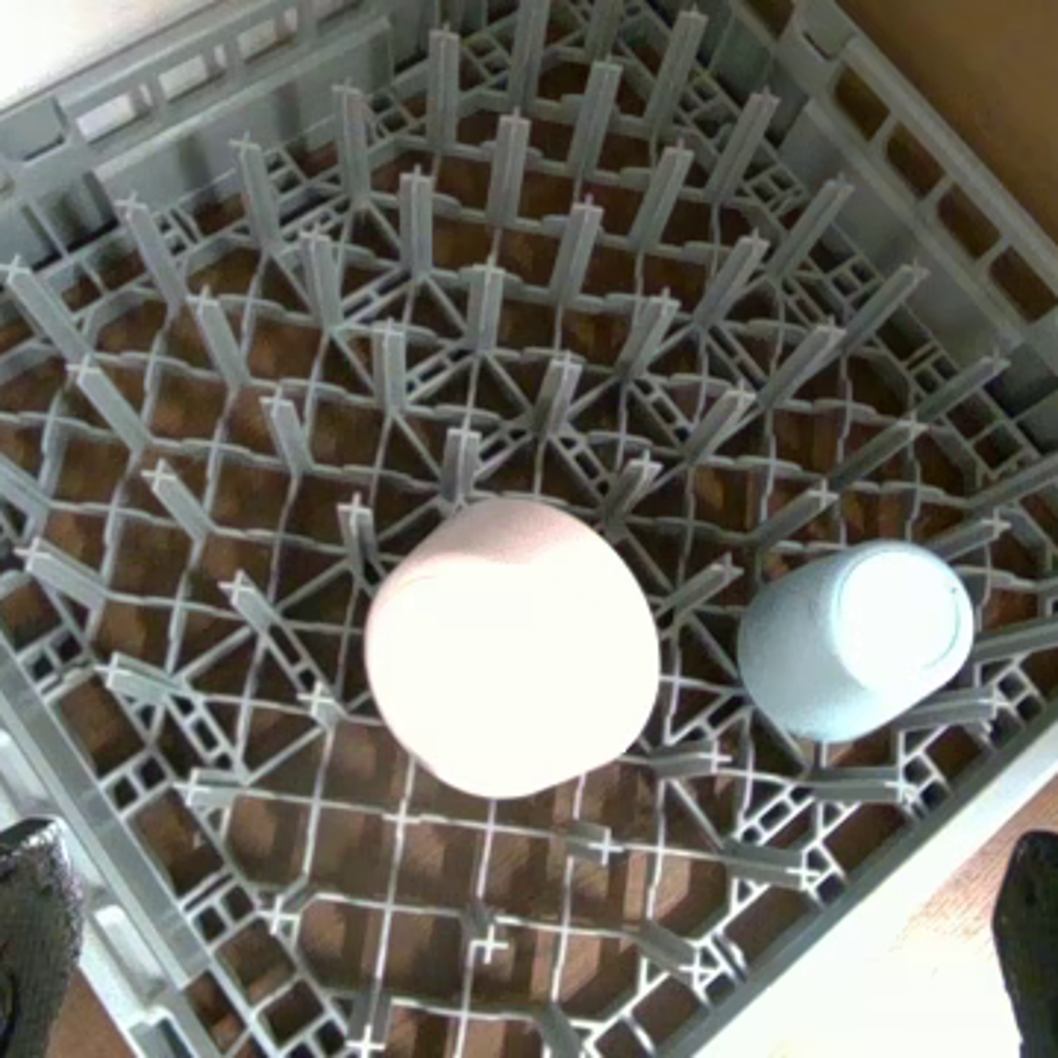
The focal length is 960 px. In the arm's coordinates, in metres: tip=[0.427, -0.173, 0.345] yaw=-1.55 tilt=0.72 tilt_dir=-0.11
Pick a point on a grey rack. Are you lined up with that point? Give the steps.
Grey rack: pixel (392, 260)
Spot straight below the gripper: (442, 820)
Gap right in the picture ≈ -0.033 m
Gap up in the picture ≈ 0.276 m
Picture right, in the arm's axes = (cos(yaw), sin(yaw)) = (cos(-1.55), sin(-1.55)) = (0.021, -1.000)
Picture up, in the arm's axes = (-sin(yaw), cos(yaw)) = (1.000, 0.021)
Move = gap right · picture right + gap up · picture up = -0.033 · (0.021, -1.000) + 0.276 · (1.000, 0.021) = (0.275, 0.039) m
Target = tip + move = (0.427, -0.173) + (0.275, 0.039) = (0.702, -0.134) m
Length of the move = √(0.275² + 0.039²) = 0.278 m
Lined up (within 0.02 m)? 0.278 ≥ 0.02, so no
